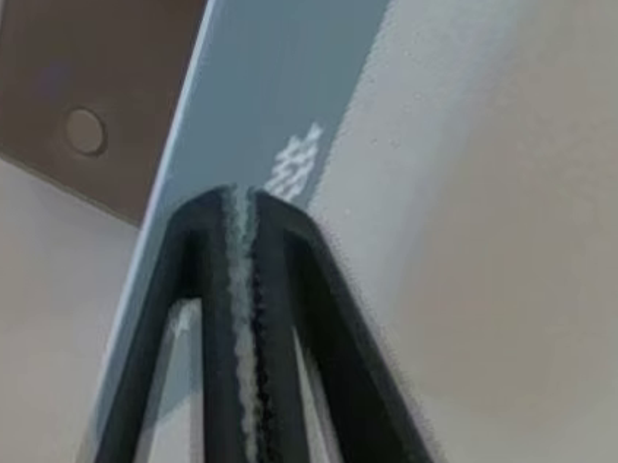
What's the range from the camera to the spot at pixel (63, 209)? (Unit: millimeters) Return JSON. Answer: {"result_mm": 284}
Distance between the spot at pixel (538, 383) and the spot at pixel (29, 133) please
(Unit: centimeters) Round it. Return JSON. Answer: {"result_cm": 15}
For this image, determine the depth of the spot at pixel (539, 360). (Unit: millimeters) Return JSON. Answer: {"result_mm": 255}
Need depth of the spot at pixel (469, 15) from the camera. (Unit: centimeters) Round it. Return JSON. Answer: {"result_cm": 23}
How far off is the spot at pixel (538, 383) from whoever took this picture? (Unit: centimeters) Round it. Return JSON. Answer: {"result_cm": 26}
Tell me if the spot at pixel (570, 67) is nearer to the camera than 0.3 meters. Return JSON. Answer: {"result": true}
